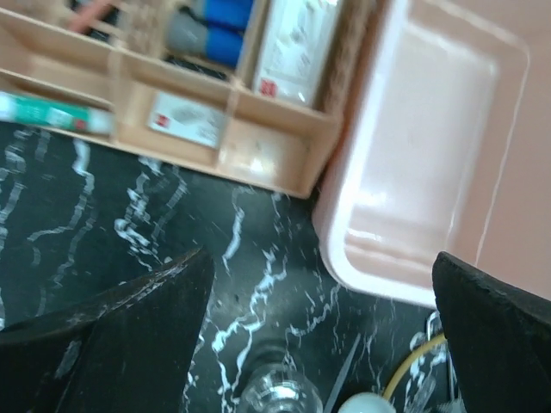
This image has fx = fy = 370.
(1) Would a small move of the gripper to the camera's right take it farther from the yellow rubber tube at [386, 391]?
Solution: no
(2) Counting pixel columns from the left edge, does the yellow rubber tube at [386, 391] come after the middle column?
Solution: yes
